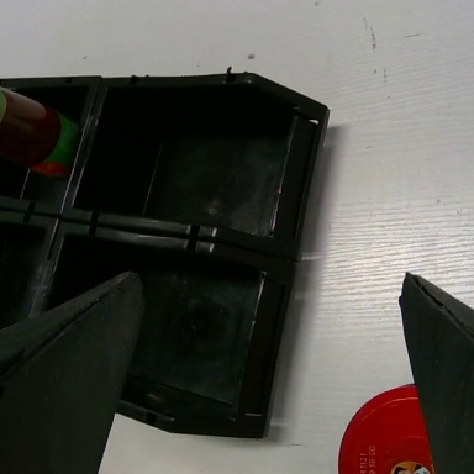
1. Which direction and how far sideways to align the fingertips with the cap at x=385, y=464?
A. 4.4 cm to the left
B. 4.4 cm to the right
B
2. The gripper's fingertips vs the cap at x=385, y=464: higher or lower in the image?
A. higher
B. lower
A
